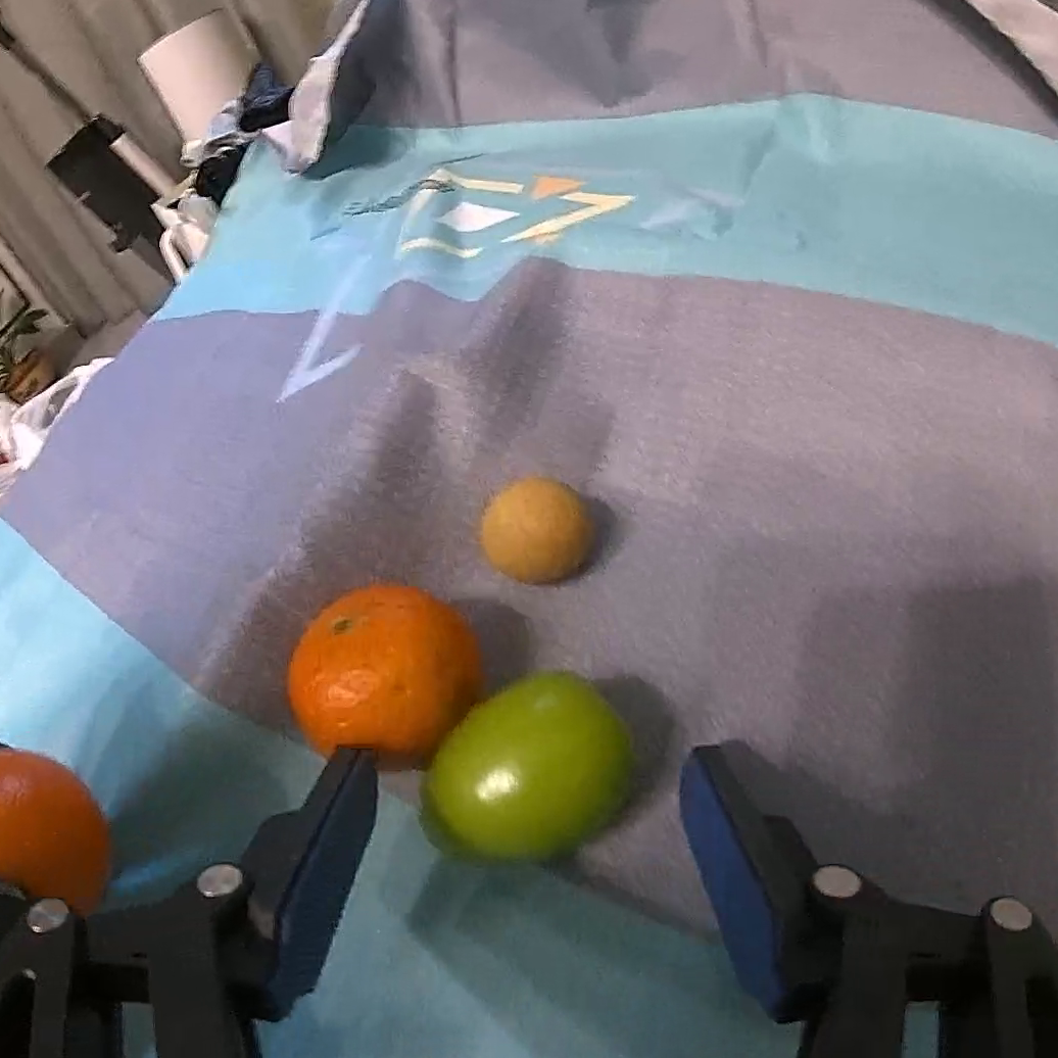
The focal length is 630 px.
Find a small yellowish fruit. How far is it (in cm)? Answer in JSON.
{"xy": [537, 531], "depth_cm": 14.3}
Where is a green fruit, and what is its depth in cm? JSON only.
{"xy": [526, 766], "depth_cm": 10.6}
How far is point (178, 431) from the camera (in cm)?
25.0
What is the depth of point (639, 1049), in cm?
9.7
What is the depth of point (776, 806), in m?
0.115
